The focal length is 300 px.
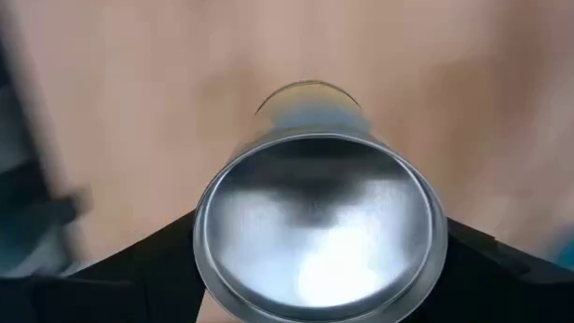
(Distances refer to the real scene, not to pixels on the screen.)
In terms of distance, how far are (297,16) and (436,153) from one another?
191mm

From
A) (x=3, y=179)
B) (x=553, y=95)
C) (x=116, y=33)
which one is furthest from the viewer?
(x=553, y=95)

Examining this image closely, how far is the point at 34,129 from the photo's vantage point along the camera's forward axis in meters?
0.27

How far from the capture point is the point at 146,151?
0.29 metres

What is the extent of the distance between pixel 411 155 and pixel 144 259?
0.29m

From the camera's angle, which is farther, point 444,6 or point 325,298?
point 444,6

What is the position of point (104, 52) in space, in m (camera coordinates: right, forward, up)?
(-0.160, 0.263, 0.096)

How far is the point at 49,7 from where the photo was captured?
252 millimetres

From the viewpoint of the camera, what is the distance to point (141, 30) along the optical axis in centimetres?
26.1

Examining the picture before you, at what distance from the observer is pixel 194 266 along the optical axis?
0.08 meters

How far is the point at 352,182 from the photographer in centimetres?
7.6

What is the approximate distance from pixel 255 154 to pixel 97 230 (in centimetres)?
30.0

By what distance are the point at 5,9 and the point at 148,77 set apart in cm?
12.3

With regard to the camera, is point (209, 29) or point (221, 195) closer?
point (221, 195)

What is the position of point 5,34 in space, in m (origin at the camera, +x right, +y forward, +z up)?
(-0.239, 0.254, 0.108)

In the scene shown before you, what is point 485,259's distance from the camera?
6.7 centimetres

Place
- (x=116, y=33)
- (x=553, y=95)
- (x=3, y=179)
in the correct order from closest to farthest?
(x=116, y=33), (x=3, y=179), (x=553, y=95)

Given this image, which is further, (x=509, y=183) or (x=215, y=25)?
(x=509, y=183)

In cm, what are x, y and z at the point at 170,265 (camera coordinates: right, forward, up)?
(-2.7, 6.9, -2.4)

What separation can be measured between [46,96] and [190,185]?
150 mm

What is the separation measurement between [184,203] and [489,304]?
10.91 inches

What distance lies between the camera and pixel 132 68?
0.27 meters

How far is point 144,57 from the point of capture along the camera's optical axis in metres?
0.27
